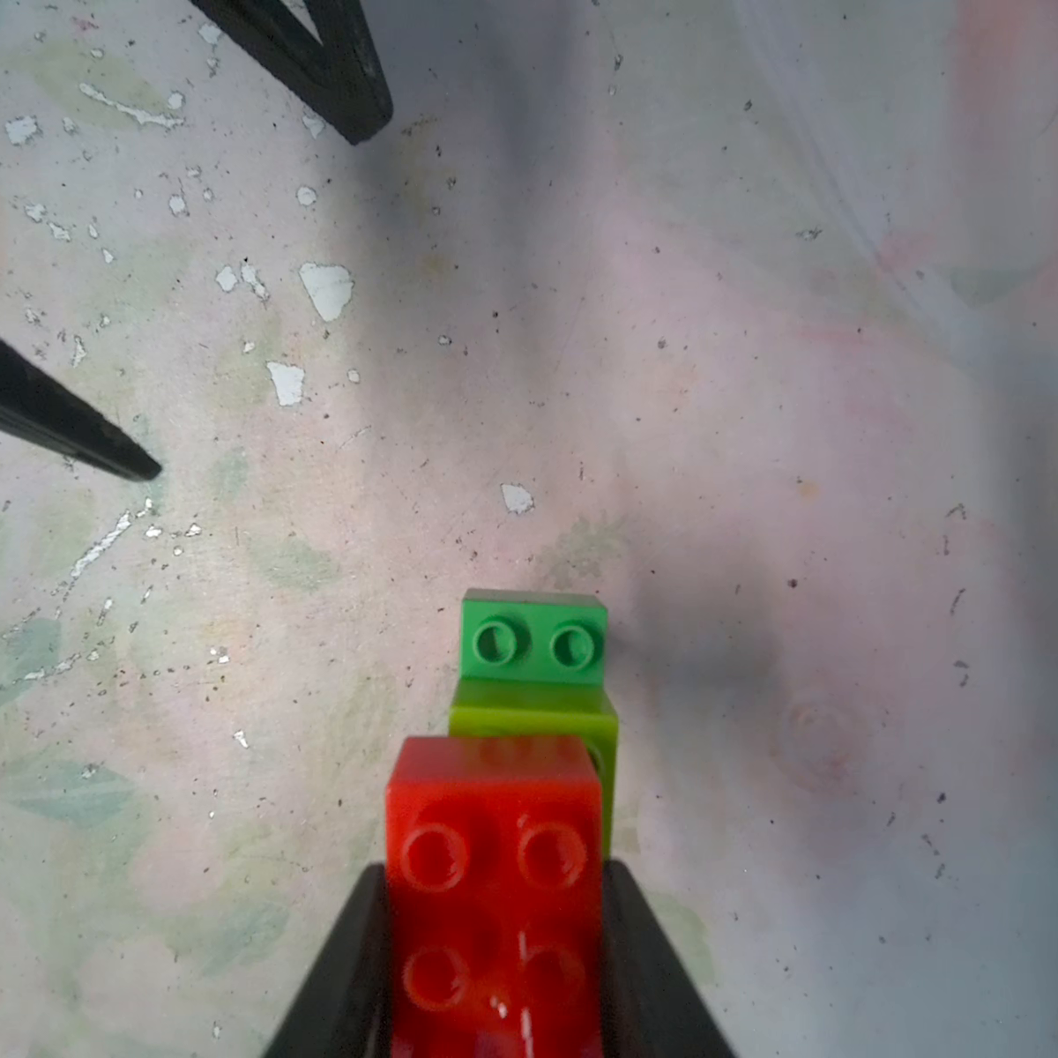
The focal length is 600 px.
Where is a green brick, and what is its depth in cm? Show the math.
Position in the image: (533, 637)
Edges: (462, 632), (604, 641)
Size in the image = √((604 - 462)² + (641 - 632)²) = 142 px
Physical size ≈ 2.6 cm
Distance from the camera = focal length × physical size / size in the image = 600 × 2.6 / 142 = 11.0 cm
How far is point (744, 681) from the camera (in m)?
0.228
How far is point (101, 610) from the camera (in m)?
0.232
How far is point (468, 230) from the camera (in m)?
0.222
